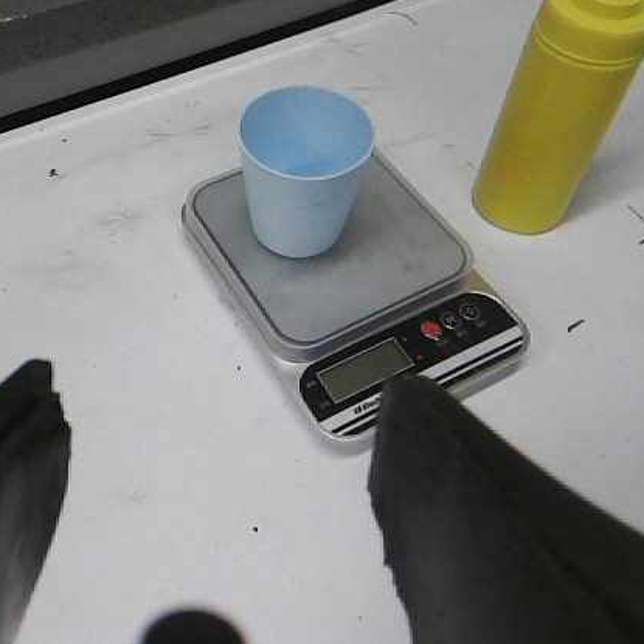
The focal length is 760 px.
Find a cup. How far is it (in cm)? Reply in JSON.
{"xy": [306, 137], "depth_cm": 45.3}
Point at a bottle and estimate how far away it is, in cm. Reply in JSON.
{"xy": [596, 20], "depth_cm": 40.7}
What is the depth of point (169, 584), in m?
0.380
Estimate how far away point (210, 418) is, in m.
0.437
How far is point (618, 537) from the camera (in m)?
0.074
